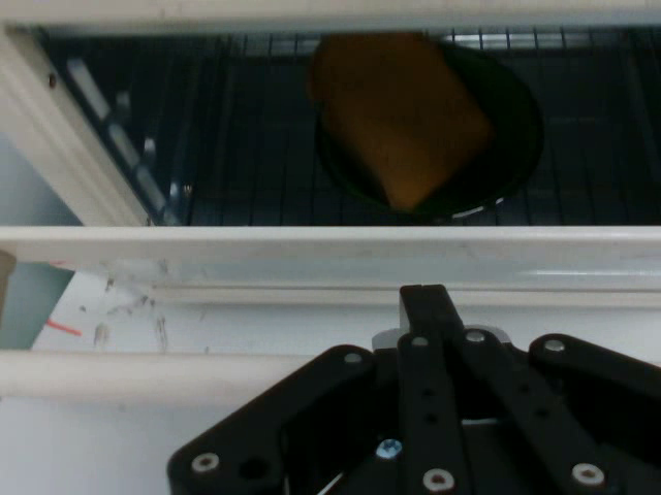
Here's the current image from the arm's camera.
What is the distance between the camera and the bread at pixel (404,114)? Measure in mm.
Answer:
451 millimetres
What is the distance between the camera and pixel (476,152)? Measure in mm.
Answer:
459 millimetres
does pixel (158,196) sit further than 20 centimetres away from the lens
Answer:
yes
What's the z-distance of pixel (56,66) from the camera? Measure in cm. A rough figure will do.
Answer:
29 centimetres
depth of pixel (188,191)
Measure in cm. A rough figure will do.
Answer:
48 centimetres
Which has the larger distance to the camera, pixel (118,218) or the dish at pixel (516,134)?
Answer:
the dish at pixel (516,134)
